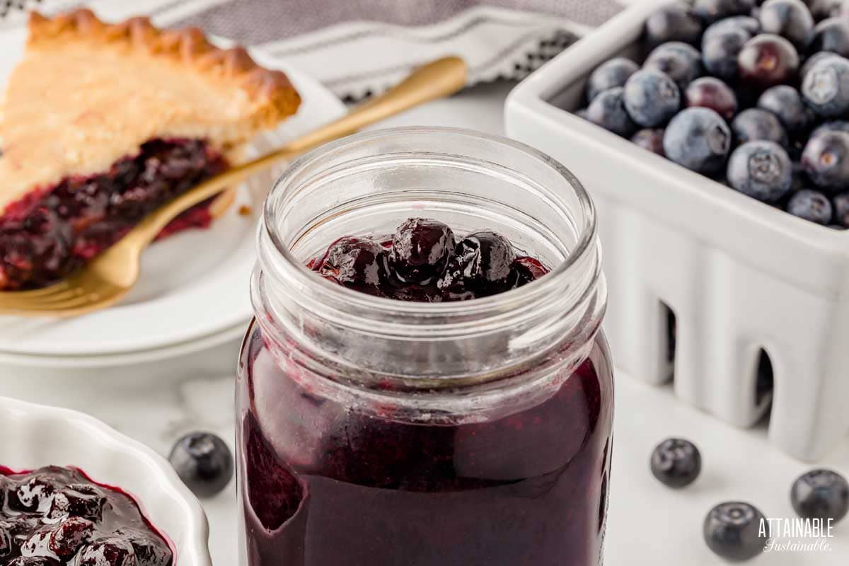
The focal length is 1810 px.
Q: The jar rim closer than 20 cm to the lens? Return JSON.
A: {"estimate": false}
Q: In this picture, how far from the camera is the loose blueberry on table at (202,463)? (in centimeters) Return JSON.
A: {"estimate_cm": 51.4}
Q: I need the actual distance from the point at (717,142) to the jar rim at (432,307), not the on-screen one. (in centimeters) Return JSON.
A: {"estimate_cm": 18.6}
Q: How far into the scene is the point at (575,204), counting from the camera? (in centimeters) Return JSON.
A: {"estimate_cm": 39.0}
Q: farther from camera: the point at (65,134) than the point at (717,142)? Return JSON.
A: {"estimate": true}
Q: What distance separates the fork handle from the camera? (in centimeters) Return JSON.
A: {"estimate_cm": 63.7}
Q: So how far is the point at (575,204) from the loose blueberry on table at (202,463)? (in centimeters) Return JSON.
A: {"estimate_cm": 17.1}
